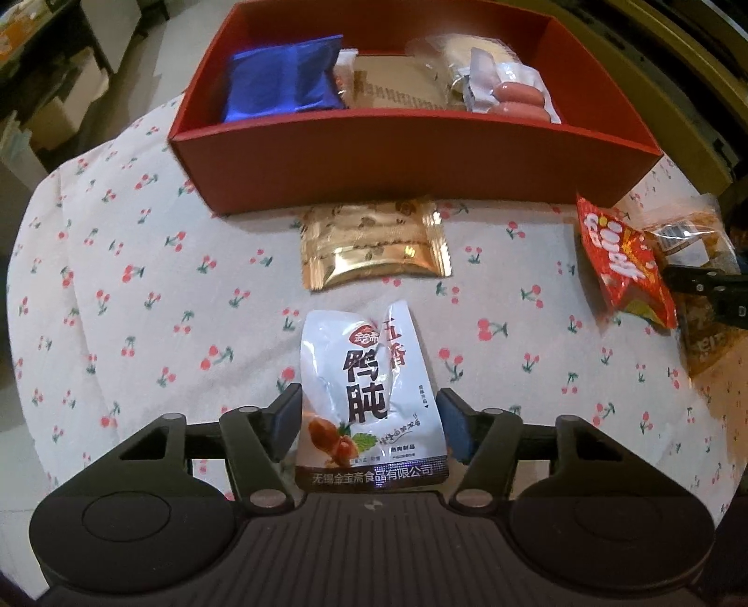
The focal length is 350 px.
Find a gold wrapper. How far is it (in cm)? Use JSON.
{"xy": [372, 239], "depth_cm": 18.0}
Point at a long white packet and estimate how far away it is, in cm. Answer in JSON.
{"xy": [372, 433], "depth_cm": 13.8}
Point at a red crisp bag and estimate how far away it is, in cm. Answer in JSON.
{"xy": [622, 260], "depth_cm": 17.0}
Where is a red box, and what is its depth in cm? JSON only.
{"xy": [339, 154], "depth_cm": 15.7}
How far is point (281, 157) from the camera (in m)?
0.15
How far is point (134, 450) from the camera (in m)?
0.07
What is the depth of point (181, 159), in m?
0.14
